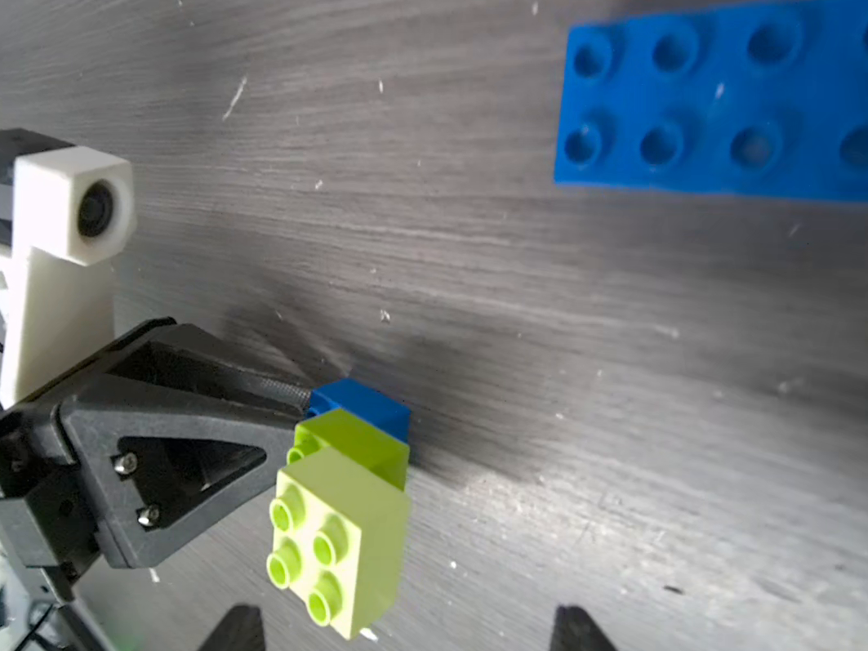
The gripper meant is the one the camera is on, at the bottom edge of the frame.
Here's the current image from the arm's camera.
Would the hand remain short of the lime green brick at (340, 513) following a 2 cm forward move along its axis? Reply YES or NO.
YES
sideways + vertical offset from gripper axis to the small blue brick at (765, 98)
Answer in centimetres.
6.1 cm right / 7.7 cm up
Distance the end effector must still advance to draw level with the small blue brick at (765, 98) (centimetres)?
4.4 cm
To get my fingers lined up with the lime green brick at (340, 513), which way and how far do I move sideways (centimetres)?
2.1 cm left
